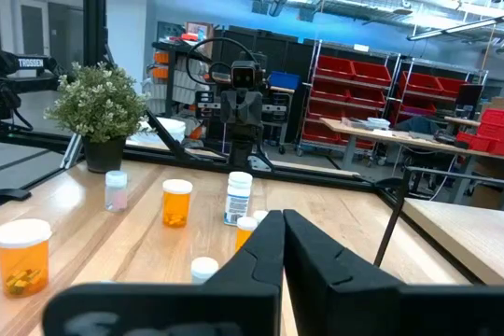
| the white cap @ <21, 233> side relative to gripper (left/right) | left |
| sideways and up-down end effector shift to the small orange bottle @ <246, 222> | left 1.7 cm, down 14.8 cm |
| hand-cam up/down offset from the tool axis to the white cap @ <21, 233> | down 10.4 cm |
